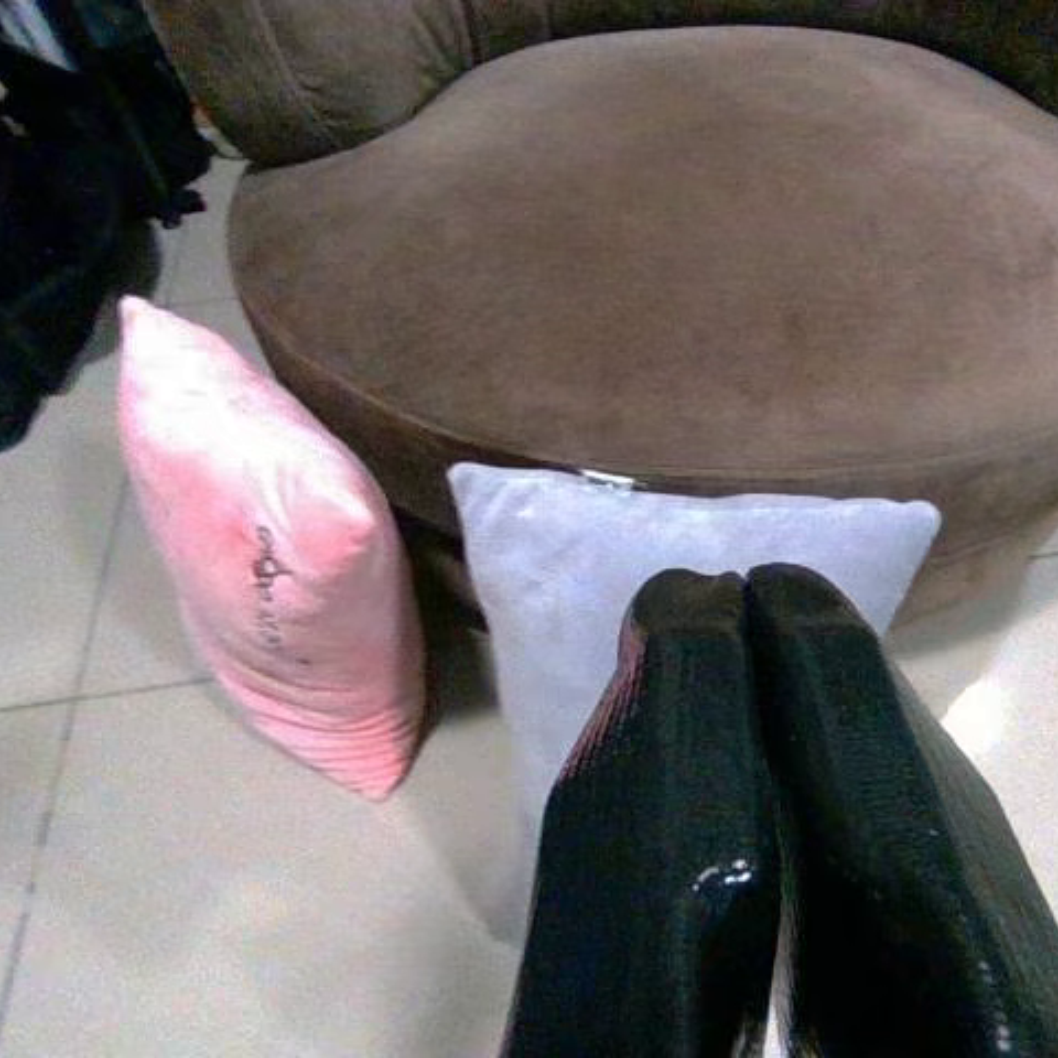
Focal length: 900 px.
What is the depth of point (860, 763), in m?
0.062
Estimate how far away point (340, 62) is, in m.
0.664
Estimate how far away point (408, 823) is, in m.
0.782
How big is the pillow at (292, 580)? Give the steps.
True size: about 41.8 cm
Opposite edges: (196, 327), (375, 799)
Size in the image = sqrt((375 - 196)^2 + (799 - 327)^2) = 505 px
